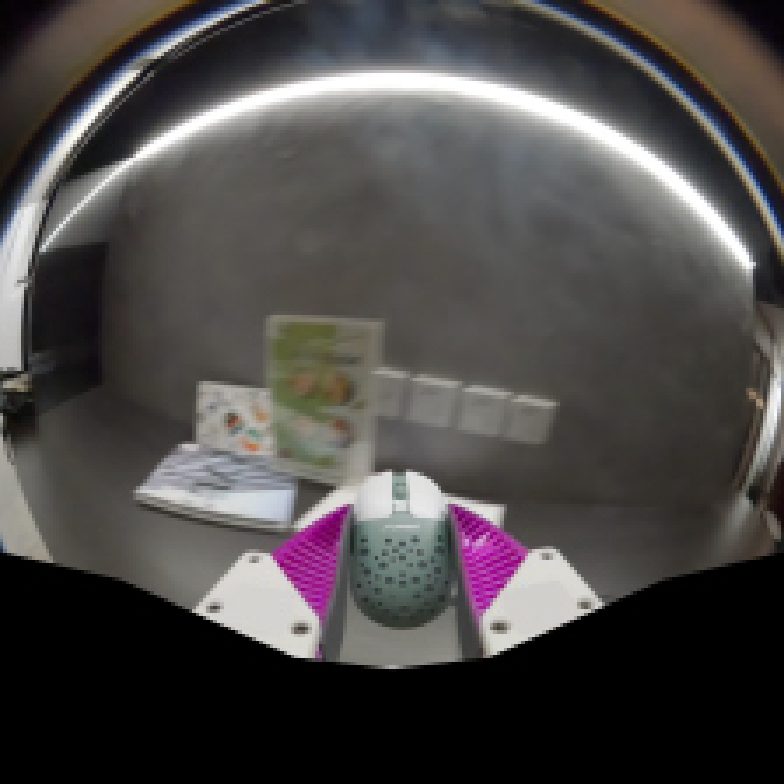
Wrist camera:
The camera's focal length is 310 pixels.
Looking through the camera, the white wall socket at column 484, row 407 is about 58.0 centimetres away.
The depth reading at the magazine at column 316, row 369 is 53.2 centimetres.
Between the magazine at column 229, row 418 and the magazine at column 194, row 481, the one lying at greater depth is the magazine at column 229, row 418.
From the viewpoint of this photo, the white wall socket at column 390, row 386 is 59.5 centimetres away.
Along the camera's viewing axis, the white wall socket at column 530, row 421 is 57.2 centimetres out.
